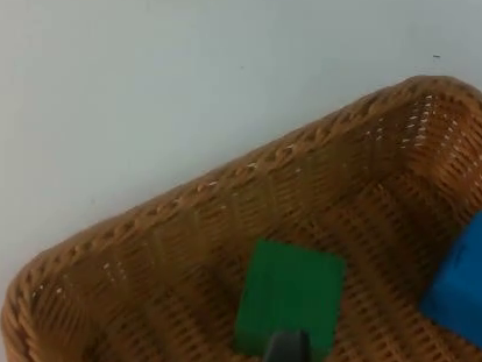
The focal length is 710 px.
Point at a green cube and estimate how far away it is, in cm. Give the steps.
Pixel: (289, 295)
Edges: (243, 293), (338, 315)
Size in the image = √((338 − 243)² + (315 − 293)²) = 98 px
Actual size ≈ 4.9 cm
Distance from the camera = focal length × actual size / size in the image = 710 × 4.9 / 98 = 35.5 cm
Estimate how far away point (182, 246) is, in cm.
39.1
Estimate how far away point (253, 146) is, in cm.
46.3
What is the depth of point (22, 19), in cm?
49.0
